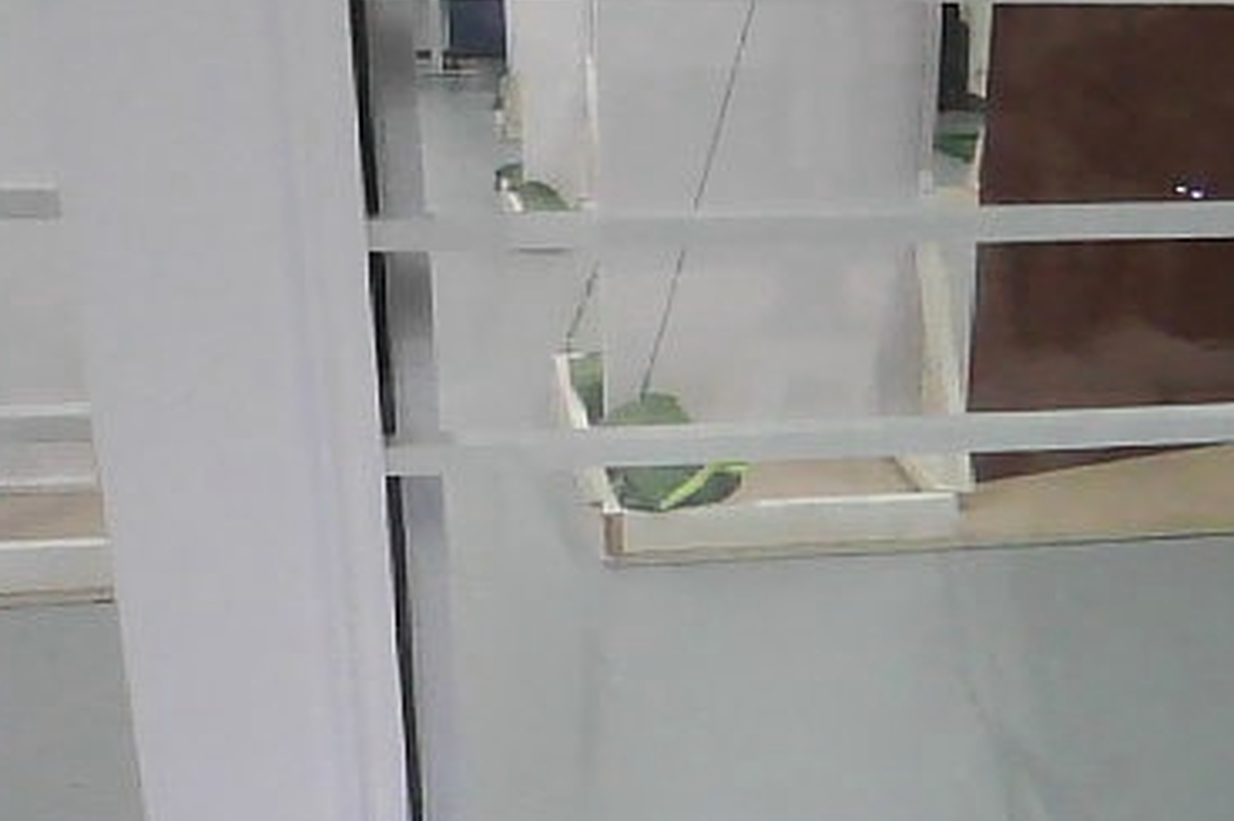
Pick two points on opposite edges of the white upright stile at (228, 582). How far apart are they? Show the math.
Physical size ~ 8.1 cm
Edges: (114, 592), (391, 570)
Apparent size = sqrt((391 - 114)**2 + (592 - 570)**2) = 278 px
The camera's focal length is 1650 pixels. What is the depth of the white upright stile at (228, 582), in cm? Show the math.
Distance from the camera = focal length * physical size / apparent size = 1650 * 8.1 / 278 = 48.1 cm
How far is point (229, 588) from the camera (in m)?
0.50
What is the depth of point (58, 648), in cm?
50.7
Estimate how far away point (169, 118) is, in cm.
44.8
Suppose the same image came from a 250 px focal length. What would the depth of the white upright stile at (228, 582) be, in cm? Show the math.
Distance from the camera = focal length * physical size / apparent size = 250 * 8.1 / 278 = 7.3 cm
